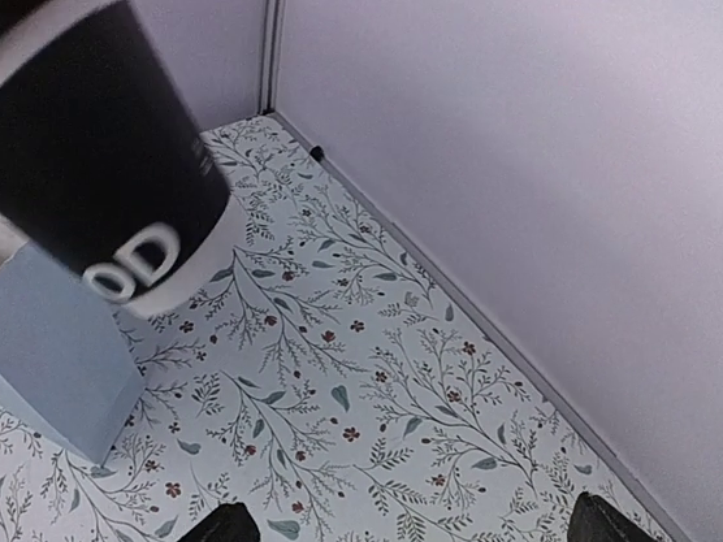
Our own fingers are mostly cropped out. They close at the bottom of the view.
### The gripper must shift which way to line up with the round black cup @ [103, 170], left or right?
left

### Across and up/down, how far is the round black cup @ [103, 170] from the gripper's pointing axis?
left: 8.4 cm, then up: 7.7 cm

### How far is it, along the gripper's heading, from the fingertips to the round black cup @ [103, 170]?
4.4 cm

